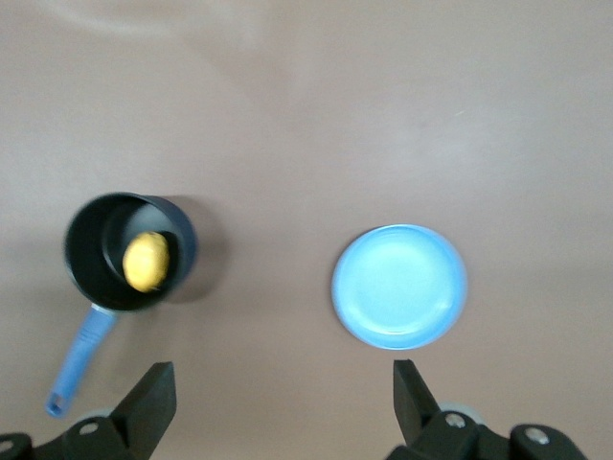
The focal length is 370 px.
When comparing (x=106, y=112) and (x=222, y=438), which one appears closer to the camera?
(x=106, y=112)

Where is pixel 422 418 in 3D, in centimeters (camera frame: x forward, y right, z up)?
(11.3, 3.5, -5.7)

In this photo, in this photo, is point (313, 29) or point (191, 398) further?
point (191, 398)

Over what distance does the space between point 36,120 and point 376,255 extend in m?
0.578

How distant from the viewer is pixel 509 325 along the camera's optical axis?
1.963ft

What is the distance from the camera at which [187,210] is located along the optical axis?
0.590m

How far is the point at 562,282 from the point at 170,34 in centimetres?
72.6

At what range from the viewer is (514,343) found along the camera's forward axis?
1.973ft

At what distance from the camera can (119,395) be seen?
63.0cm

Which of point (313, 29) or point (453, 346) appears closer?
point (313, 29)

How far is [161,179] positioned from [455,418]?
57.2cm

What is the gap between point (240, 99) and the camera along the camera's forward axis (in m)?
0.569

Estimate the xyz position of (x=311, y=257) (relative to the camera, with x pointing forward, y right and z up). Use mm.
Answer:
(594, 5, -41)

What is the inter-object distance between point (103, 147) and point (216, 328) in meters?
0.342

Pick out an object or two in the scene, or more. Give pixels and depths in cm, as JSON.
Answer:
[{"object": "pot", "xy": [92, 241], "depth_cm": 57.3}]

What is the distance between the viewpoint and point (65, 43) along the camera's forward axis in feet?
1.860

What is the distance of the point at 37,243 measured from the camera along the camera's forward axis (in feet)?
1.983

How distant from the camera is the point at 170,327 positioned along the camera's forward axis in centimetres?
61.3
